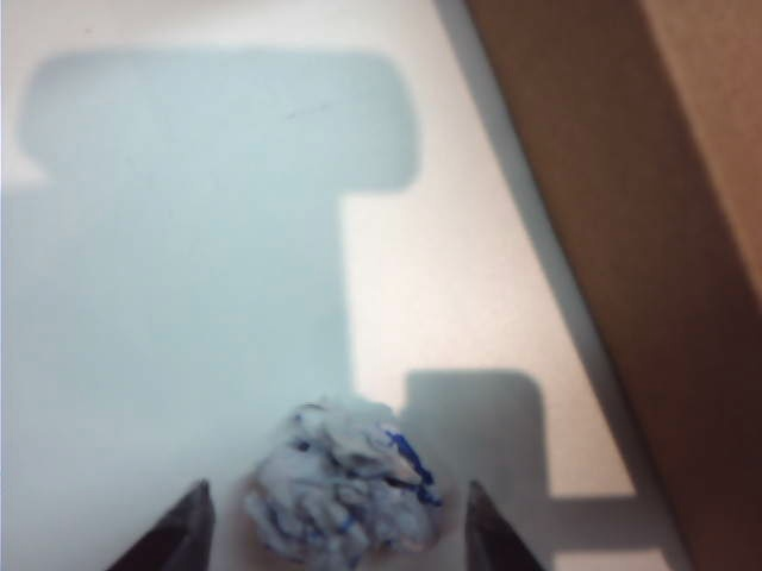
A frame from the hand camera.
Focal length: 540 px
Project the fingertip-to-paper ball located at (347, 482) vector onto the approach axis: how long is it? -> The forward distance from the fingertips along the gripper's axis to the paper ball located at (347, 482) is 1.6 cm.
